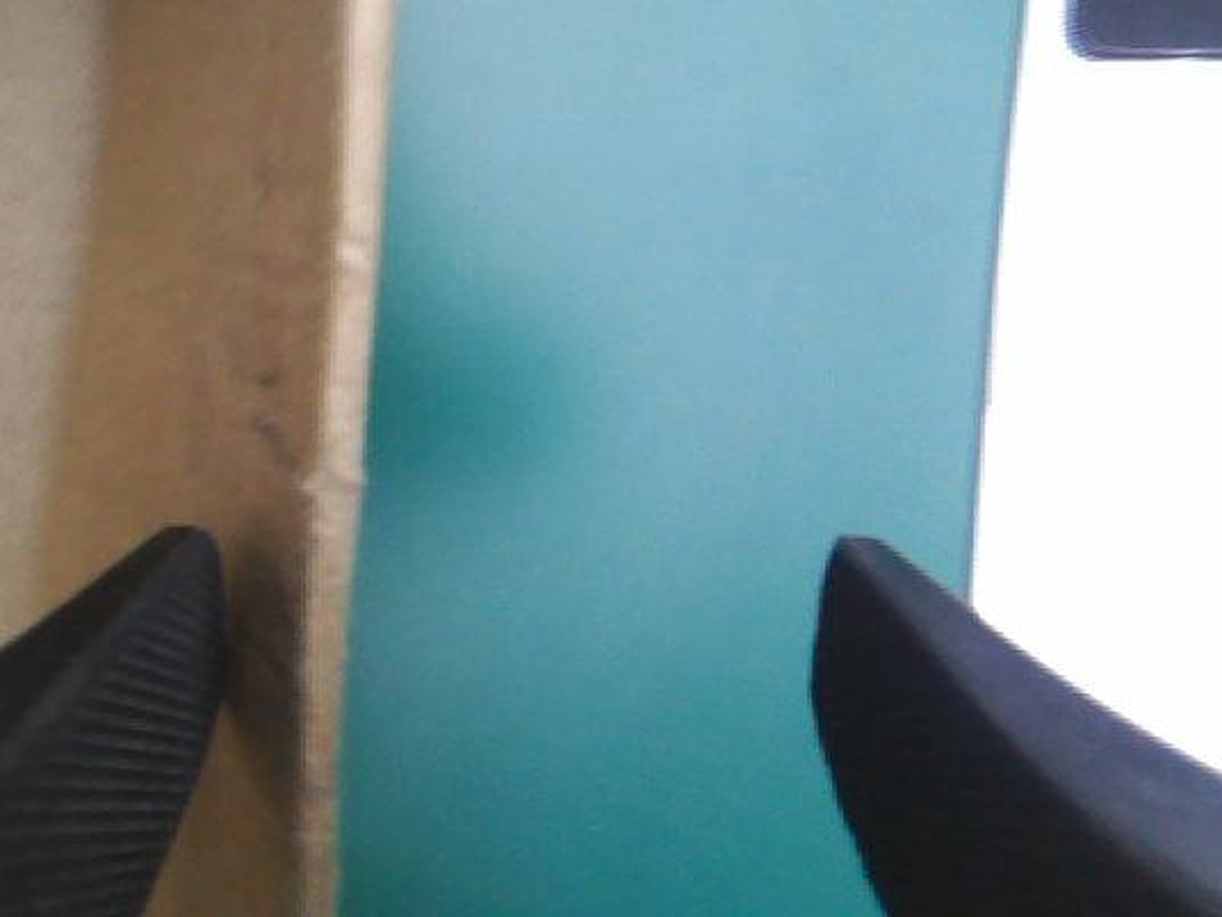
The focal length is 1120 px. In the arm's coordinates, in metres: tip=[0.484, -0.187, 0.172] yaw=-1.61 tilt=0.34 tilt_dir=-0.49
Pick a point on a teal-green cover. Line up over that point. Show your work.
Teal-green cover: pixel (705, 67)
Spot straight below the gripper: (436, 449)
Error right in the image ~ 0.052 m
Error up in the image ~ 0.076 m
Image right, in the arm's axes = (cos(yaw), sin(yaw)) = (cos(-1.61), sin(-1.61)) = (-0.039, -0.999)
Image up, in the arm's axes = (-sin(yaw), cos(yaw)) = (0.999, -0.039)
Move = error right * image right + error up * image up = 0.052 * (-0.039, -0.999) + 0.076 * (0.999, -0.039) = (0.074, -0.055) m
Target = tip + move = (0.484, -0.187) + (0.074, -0.055) = (0.558, -0.242) m
Distance to move = sqrt(0.074**2 + (-0.055)**2) = 0.092 m
Already lined up (within 0.02 m)? 0.092 >= 0.02, so no
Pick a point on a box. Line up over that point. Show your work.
Box: pixel (87, 49)
Spot straight below the gripper: (436, 449)
Error right in the image ~ -0.063 m
Error up in the image ~ 0.073 m
Image right, in the arm's axes = (cos(yaw), sin(yaw)) = (cos(-1.61), sin(-1.61)) = (-0.039, -0.999)
Image up, in the arm's axes = (-sin(yaw), cos(yaw)) = (0.999, -0.039)
Move = error right * image right + error up * image up = -0.063 * (-0.039, -0.999) + 0.073 * (0.999, -0.039) = (0.075, 0.060) m
Target = tip + move = (0.484, -0.187) + (0.075, 0.060) = (0.559, -0.127) m
Distance to move = sqrt(0.075**2 + 0.060**2) = 0.096 m
Already lined up (within 0.02 m)? 0.096 >= 0.02, so no
